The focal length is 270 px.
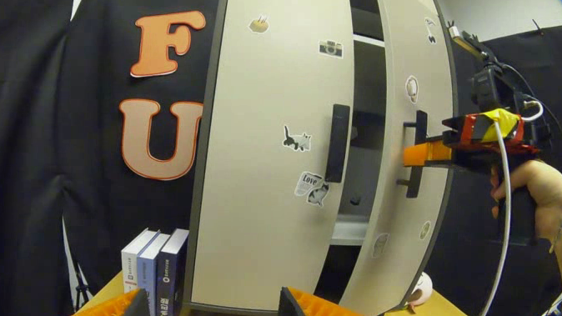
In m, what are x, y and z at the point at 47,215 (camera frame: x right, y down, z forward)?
(-0.844, 0.249, 0.680)

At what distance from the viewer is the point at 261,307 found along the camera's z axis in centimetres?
50.8

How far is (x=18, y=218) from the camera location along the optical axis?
1.811ft

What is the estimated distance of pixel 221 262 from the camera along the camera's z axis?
0.483 m

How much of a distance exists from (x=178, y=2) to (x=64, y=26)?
49.3 centimetres

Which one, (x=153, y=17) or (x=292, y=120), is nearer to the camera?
(x=292, y=120)

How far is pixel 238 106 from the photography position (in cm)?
46.3

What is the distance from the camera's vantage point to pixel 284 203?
49.2 centimetres

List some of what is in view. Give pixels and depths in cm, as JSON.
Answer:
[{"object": "small white figurine", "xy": [422, 290], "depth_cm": 67.5}, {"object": "black vertical handle", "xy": [338, 142], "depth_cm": 46.4}]

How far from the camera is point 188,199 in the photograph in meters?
0.907

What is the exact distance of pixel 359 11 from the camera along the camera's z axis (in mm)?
594

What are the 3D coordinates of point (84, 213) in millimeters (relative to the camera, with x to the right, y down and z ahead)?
(-769, 260, 829)

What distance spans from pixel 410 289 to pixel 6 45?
1.394 metres

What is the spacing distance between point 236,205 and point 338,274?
13.10 inches

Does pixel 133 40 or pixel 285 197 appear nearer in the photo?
pixel 285 197

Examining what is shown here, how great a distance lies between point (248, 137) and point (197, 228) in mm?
215

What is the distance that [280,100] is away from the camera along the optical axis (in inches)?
18.75
